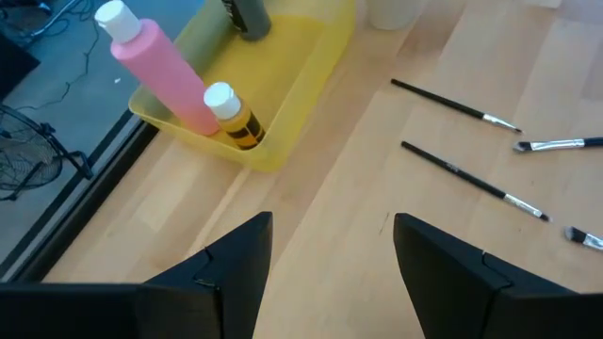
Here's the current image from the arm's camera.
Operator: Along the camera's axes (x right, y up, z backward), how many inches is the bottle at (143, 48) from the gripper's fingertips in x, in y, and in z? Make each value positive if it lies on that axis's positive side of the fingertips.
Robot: (-6.0, 5.0, -6.2)
